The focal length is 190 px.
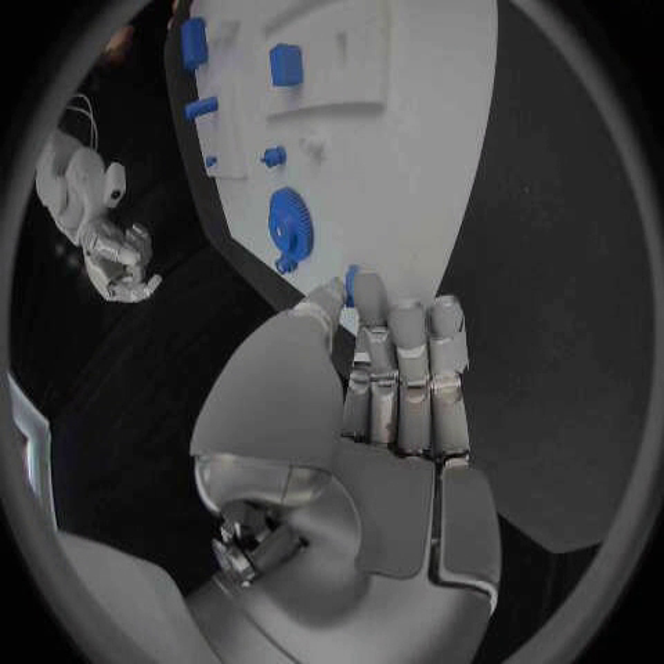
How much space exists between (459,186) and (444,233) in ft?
0.088

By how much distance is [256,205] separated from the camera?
21.3 centimetres

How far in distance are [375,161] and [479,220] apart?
72mm

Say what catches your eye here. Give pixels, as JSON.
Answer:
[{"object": "small blue peg", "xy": [352, 284]}]

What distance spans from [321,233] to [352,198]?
0.049 meters

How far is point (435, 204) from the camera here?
9.7 cm

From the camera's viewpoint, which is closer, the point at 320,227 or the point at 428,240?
the point at 428,240

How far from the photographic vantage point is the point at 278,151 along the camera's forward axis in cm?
13.4

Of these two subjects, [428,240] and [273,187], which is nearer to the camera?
[428,240]

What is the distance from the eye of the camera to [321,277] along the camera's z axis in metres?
0.204

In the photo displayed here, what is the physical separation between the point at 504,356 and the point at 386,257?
0.358 feet

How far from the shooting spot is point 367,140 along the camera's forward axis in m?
0.096

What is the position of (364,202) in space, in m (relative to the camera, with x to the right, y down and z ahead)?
(0.021, -0.078, 0.126)

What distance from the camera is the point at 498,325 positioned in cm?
10.4

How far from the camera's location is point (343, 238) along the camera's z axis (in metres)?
0.159

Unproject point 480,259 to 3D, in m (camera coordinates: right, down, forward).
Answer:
(0.094, -0.040, 0.099)

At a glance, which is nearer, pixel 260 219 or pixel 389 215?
pixel 389 215

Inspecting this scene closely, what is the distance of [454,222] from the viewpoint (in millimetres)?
94
